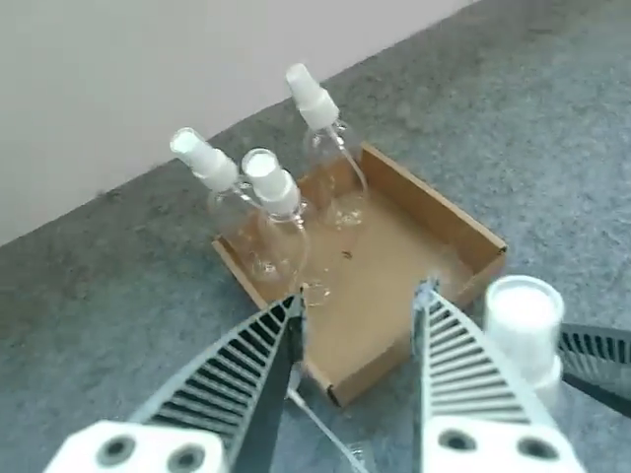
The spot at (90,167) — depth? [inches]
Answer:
17.6 inches
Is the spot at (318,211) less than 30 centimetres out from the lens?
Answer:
no
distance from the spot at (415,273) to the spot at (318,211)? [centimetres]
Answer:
10.4 centimetres
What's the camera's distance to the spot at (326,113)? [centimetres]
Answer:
28.8 centimetres
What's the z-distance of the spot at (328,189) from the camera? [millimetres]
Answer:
387 millimetres
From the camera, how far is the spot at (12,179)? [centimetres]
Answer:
41.9 centimetres
